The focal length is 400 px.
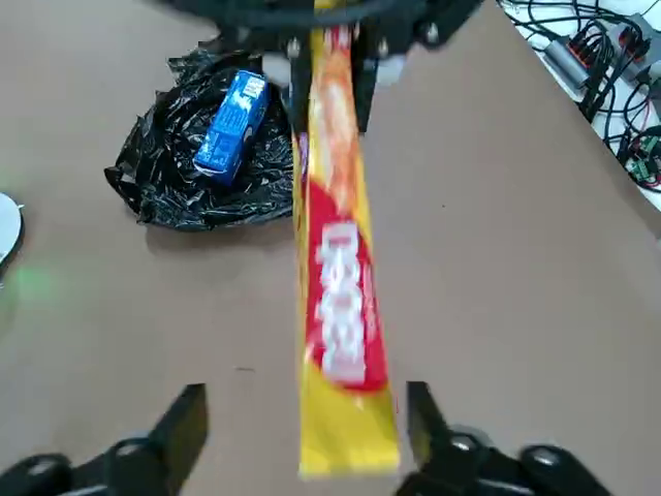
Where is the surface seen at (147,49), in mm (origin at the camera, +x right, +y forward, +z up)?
(-353, 756, 383)

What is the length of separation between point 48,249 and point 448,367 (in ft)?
2.160

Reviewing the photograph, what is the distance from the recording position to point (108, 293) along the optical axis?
2.042 feet

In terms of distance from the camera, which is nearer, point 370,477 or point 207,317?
point 370,477

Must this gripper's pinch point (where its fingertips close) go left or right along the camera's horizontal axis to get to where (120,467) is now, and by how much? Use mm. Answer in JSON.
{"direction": "left", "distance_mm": 41}

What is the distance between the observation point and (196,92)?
69.1 centimetres

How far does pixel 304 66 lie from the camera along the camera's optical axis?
0.611 ft

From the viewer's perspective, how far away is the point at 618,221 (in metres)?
0.627

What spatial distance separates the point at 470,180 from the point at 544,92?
22.5 centimetres

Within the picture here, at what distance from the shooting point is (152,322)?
0.607 meters

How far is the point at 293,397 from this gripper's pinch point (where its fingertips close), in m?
0.446

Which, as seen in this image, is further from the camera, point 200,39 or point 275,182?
point 200,39

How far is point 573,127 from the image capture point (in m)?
0.678

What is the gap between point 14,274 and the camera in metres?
0.638

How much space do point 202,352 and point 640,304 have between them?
0.654m

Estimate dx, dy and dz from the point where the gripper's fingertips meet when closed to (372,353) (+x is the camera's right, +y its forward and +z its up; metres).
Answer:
(0.022, -0.027, 0.021)

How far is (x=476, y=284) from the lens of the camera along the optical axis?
60.6cm

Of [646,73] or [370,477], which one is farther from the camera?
[646,73]

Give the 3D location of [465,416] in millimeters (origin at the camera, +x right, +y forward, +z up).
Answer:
(186, 554, -233)

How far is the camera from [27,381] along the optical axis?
0.588 metres

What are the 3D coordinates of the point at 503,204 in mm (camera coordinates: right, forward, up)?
(276, 641, 74)

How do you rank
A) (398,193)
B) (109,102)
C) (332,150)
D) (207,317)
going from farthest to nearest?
(109,102)
(398,193)
(207,317)
(332,150)

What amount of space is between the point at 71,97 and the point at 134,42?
0.517 feet

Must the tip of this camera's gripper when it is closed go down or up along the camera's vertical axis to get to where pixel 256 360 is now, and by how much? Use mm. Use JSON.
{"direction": "down", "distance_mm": 107}

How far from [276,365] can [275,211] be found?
227mm

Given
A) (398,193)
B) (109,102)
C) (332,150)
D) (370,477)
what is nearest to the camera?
(332,150)

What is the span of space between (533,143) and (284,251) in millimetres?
455
